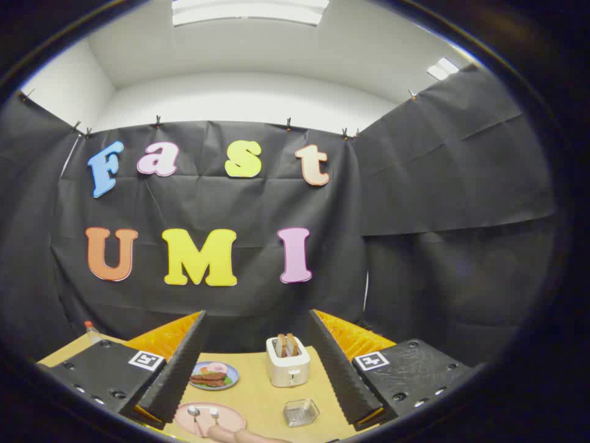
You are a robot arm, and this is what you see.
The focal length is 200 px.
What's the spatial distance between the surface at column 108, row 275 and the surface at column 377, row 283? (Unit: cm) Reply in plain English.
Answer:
Straight-line distance, the surface at column 108, row 275 to the surface at column 377, row 283: 135.6 cm.
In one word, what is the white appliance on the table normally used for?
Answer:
Toasting
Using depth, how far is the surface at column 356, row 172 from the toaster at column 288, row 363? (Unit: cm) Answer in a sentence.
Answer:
The distance of the surface at column 356, row 172 from the toaster at column 288, row 363 is about 108.8 cm.
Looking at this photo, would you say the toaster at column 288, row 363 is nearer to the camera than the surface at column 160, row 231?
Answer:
Yes
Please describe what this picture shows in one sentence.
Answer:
The picture shows a fisheye view of two dark gripper jaws in front of a table holding a toaster, a plate of food and other items, with colourful letters reading "Fast UMI" on a black backdrop.
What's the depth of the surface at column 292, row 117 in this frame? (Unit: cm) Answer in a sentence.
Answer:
Looking through the camera, the surface at column 292, row 117 is about 110.6 cm away.
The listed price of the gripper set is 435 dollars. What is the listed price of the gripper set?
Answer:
The listed price of the gripper set is 435 dollars.
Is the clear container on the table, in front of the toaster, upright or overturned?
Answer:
The clear container appears to be upright.
